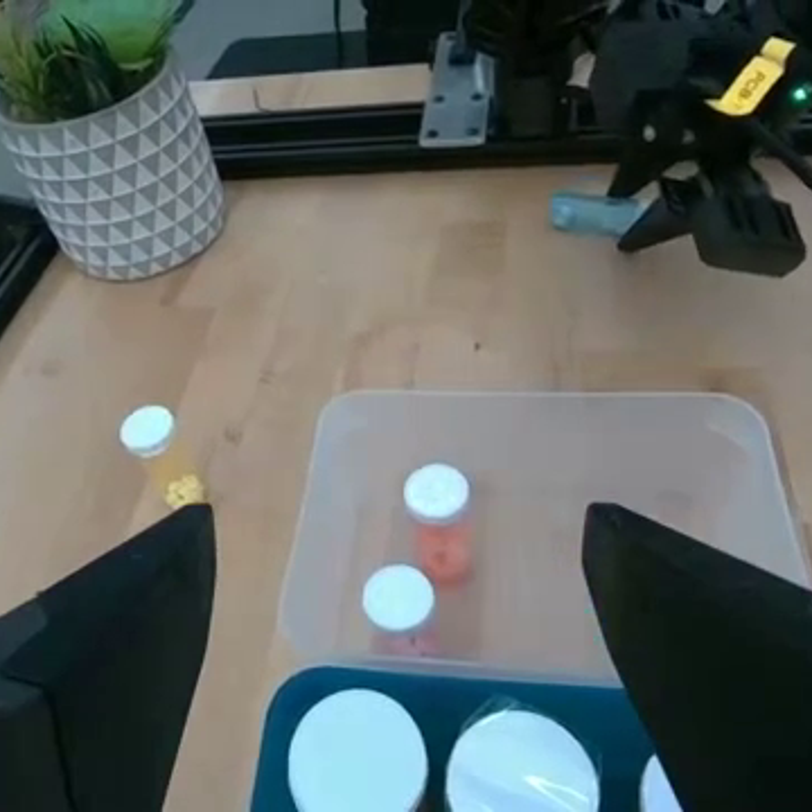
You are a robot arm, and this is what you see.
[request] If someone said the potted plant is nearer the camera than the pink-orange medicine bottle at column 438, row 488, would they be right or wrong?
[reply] wrong
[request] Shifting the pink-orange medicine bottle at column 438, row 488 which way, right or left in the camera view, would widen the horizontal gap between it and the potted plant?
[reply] right
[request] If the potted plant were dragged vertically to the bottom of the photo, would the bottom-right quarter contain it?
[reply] no
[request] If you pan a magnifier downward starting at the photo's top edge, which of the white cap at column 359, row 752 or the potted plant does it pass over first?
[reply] the potted plant
